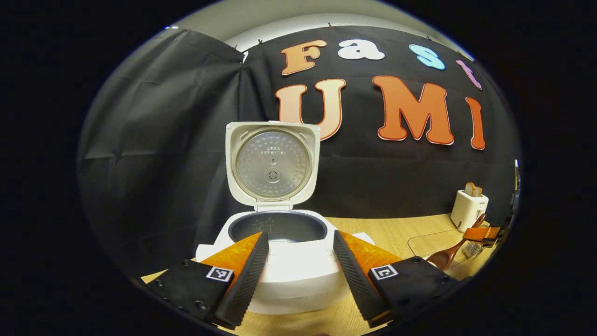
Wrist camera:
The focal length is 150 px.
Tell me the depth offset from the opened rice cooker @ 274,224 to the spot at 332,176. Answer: Estimated 21.2 centimetres.
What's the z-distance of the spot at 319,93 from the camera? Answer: The camera is 54.9 centimetres from the spot at 319,93.
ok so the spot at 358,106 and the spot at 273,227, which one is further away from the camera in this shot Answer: The spot at 358,106, I'd say.
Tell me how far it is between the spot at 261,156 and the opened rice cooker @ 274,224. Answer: Somewhere around 21.0 centimetres.
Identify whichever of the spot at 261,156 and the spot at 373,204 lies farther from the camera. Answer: I'd go with the spot at 373,204.
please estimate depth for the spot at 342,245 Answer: Its depth is about 11.3 centimetres.
